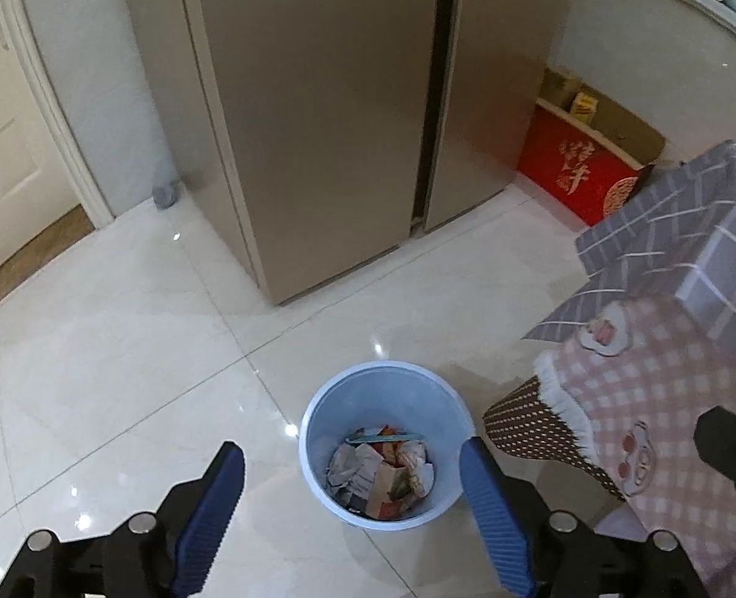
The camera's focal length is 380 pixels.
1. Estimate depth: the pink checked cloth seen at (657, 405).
0.234 metres
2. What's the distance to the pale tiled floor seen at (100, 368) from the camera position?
0.798 metres
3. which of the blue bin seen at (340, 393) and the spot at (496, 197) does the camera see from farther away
the spot at (496, 197)
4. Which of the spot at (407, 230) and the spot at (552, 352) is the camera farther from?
the spot at (407, 230)
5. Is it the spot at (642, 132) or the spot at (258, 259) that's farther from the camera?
the spot at (642, 132)
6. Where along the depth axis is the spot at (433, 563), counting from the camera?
0.586 metres
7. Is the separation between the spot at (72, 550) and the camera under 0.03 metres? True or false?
false
